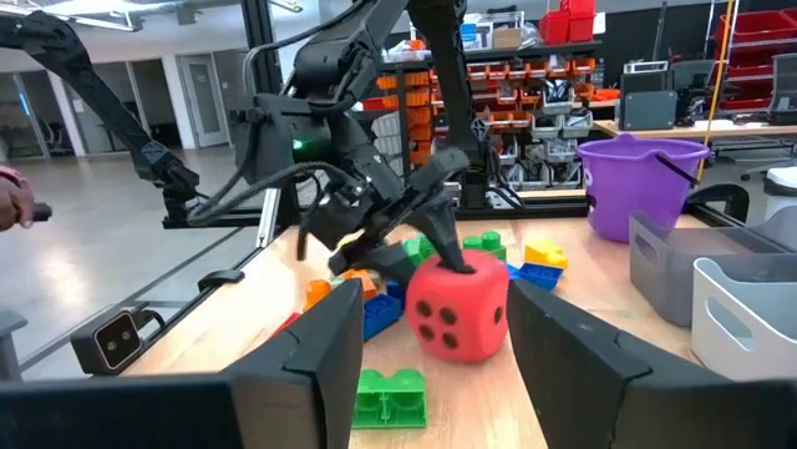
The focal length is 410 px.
The green brick at pixel (391, 397), compared to the white bin at pixel (745, 311), appears on the left side in the image.
Left/right direction to push the green brick at pixel (391, 397) to the grey bin at pixel (665, 251): right.
Which way the small blue brick at pixel (382, 306) moves to reach the white bin at pixel (745, 311), left or right in the image: right.
Sliding the grey bin at pixel (665, 251) over to the green brick at pixel (391, 397) would move it in the image in this vertical direction: down.
The vertical direction in the picture that takes the green brick at pixel (391, 397) to the white bin at pixel (745, 311) is up.
toward the white bin at pixel (745, 311), the camera-relative depth direction for the small blue brick at pixel (382, 306): closer
Looking at the image, the green brick at pixel (391, 397) is positioned relative to the small blue brick at pixel (382, 306) in this vertical direction: down.
